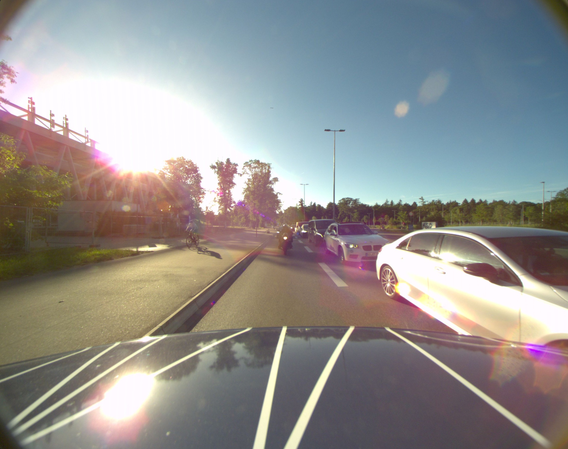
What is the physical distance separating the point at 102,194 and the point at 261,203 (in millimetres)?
63116

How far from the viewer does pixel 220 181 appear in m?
53.2

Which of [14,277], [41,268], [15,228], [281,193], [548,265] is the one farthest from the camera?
[281,193]

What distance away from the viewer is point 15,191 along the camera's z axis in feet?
29.0

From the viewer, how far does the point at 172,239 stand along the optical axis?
19208 millimetres

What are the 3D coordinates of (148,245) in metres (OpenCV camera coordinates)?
(-9.40, 1.30, 13.75)

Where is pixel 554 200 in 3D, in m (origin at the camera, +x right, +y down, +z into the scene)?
(26.79, -2.63, 19.86)

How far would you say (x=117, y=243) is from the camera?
14.7 meters

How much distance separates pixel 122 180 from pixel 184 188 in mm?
37589

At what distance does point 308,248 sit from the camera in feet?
44.0

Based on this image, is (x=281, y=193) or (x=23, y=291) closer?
(x=23, y=291)

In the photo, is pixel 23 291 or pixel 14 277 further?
pixel 14 277

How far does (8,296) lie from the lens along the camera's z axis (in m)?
4.21

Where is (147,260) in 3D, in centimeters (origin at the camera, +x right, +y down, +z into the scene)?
(-580, 142, 842)

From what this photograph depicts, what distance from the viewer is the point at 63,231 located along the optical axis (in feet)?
72.4

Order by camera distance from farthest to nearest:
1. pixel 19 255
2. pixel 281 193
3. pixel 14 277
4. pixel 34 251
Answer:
pixel 281 193, pixel 34 251, pixel 19 255, pixel 14 277

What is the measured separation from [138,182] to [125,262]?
85263mm

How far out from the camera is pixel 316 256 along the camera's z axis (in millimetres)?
10032

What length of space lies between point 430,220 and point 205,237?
125ft

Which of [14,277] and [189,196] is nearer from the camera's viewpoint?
[14,277]

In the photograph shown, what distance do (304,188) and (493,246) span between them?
52171 mm

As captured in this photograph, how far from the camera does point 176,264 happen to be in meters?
7.69

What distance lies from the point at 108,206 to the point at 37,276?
2107 centimetres
